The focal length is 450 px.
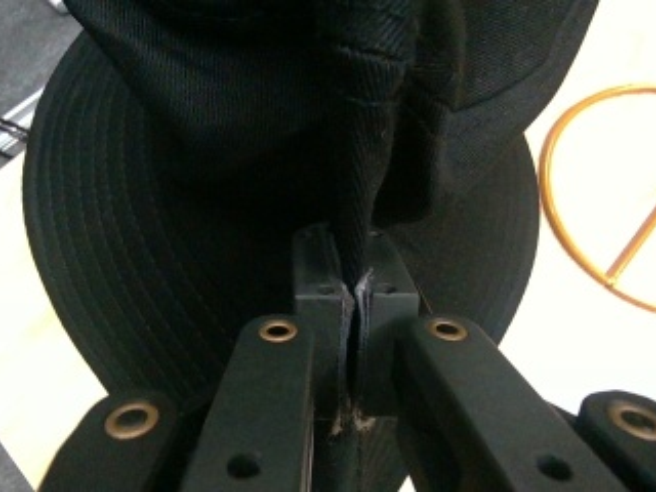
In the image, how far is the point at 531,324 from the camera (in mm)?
265

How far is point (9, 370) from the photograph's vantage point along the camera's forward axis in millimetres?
255

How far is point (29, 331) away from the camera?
263 millimetres

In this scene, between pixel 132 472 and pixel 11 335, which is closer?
pixel 132 472

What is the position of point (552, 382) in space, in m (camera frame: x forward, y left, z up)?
(0.256, -0.124, -0.076)

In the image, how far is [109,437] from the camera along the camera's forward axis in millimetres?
53

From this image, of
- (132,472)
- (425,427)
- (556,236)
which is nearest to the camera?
(132,472)

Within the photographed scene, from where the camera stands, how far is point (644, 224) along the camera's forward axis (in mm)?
285

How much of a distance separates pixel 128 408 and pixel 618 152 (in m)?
0.333

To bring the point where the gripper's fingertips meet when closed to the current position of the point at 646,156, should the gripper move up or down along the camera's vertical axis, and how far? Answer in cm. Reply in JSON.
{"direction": "up", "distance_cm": 6.5}

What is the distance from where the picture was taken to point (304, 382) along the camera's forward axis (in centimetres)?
6.3

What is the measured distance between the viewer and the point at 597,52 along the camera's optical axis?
1.062 ft

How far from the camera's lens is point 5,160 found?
96.3 cm

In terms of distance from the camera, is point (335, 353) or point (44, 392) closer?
point (335, 353)

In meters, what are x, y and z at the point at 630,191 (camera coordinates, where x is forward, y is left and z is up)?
(0.292, -0.189, 0.034)

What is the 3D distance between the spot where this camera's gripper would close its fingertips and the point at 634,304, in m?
0.235

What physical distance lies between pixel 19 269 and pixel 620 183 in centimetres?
39.0

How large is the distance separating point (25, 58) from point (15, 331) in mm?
1106

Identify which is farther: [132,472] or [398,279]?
[398,279]

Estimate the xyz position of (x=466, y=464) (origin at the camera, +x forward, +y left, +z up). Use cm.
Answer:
(5.7, -1.7, -2.7)

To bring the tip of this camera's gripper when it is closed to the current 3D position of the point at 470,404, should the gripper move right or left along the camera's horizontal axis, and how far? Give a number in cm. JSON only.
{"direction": "right", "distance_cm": 1.7}

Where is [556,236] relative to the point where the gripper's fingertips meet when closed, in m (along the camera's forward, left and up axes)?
(0.168, -0.138, 0.013)

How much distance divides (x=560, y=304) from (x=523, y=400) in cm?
23.5

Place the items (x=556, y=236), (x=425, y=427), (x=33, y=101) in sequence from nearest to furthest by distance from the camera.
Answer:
(x=425, y=427) → (x=556, y=236) → (x=33, y=101)

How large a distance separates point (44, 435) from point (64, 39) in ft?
3.812

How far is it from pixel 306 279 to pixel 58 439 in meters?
0.243

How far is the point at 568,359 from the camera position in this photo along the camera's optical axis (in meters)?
0.259
